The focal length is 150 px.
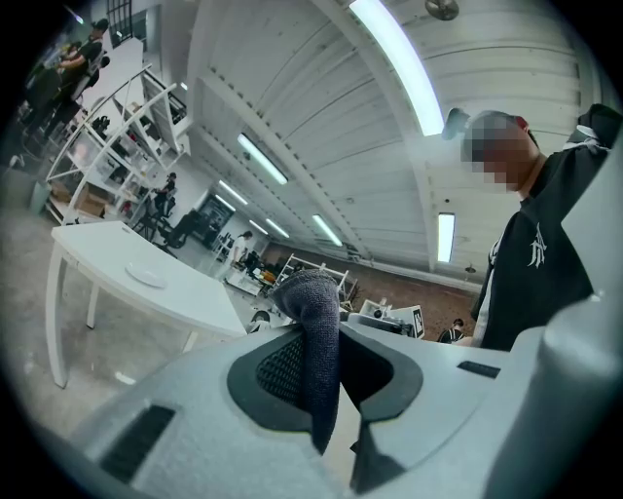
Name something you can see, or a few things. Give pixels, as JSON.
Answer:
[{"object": "cloth", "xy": [316, 335]}]

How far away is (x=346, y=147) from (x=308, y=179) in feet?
3.774

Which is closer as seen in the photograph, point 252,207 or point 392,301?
point 392,301

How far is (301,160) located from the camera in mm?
2589

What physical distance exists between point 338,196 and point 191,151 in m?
5.584

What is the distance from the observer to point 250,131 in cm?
235.3

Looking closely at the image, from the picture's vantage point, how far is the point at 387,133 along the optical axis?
55.06 inches

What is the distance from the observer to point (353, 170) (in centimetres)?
221.5

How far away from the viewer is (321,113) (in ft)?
5.101

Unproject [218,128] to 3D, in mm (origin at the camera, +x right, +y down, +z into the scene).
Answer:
(-2351, -2928, 2567)

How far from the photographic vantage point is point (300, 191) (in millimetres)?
3629

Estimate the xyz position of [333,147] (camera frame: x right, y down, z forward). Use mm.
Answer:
(263, -1573, 2006)

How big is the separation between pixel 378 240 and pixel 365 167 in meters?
2.193

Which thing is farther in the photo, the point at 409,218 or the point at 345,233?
the point at 345,233

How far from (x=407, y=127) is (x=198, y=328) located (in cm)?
223.9

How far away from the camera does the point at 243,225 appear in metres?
5.769

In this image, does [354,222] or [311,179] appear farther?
[354,222]

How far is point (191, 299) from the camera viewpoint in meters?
0.527
